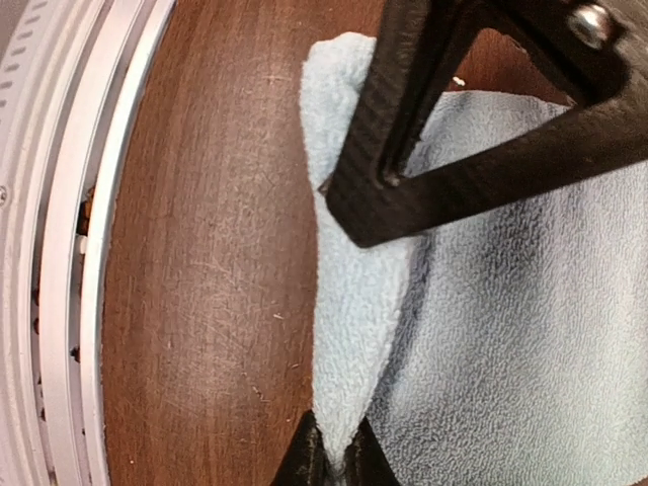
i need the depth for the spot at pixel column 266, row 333 Looks like 115 millimetres.
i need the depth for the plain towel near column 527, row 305 Looks like 102 millimetres.
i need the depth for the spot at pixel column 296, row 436 Looks like 75 millimetres.
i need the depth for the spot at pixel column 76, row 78 Looks like 123 millimetres.
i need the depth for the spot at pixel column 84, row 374 Looks like 118 millimetres.
